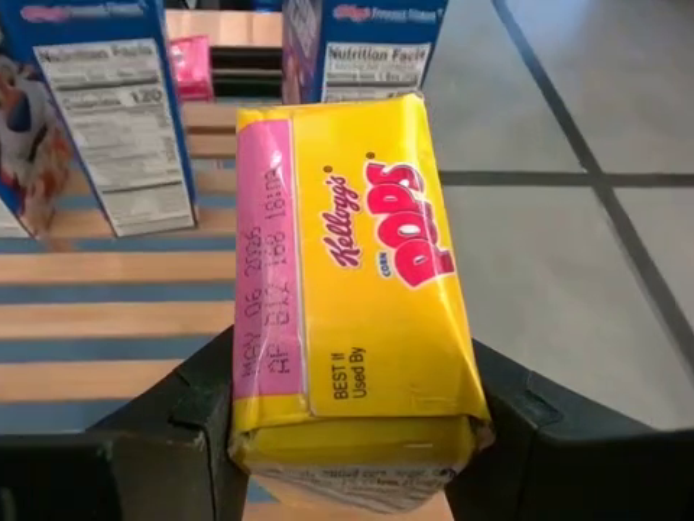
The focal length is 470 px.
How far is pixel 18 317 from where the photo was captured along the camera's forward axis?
0.625ft

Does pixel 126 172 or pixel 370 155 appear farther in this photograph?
pixel 126 172

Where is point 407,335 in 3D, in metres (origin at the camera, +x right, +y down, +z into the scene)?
(0.009, 0.011, 0.073)

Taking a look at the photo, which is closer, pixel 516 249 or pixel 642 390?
pixel 642 390

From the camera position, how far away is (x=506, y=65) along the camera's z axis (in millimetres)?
2149

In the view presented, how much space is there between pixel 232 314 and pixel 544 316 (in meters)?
1.358

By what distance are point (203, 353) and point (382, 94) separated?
0.129 meters

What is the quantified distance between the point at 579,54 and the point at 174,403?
267.4 cm

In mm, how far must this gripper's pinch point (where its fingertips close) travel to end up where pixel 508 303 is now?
1393

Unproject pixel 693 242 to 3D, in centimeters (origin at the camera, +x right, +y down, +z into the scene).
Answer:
(115.5, -6.0, 168.5)

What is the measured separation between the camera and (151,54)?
0.480 feet

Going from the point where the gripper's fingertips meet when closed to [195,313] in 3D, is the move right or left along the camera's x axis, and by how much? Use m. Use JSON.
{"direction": "left", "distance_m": 0.068}

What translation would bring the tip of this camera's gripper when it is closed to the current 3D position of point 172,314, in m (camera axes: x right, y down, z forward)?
(-0.078, 0.006, 0.096)

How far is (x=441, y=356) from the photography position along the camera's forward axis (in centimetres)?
7.1

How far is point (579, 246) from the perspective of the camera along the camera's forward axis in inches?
62.71

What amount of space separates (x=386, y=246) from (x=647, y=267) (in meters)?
1.777

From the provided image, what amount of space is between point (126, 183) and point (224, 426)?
0.152m

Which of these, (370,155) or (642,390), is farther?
(642,390)

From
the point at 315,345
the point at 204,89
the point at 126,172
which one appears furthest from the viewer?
the point at 204,89

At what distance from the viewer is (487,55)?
7.152 feet

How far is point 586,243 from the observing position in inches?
63.09

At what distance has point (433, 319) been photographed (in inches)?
2.91

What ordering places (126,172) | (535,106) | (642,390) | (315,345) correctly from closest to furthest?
1. (315,345)
2. (126,172)
3. (642,390)
4. (535,106)

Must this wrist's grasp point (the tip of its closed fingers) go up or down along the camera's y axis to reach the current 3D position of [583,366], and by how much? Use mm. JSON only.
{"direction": "down", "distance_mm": 270}

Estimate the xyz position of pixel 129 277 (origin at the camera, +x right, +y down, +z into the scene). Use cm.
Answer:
(-10.1, 0.8, 20.9)

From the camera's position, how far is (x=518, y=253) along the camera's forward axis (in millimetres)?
1533

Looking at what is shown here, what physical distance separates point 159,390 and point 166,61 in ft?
0.407
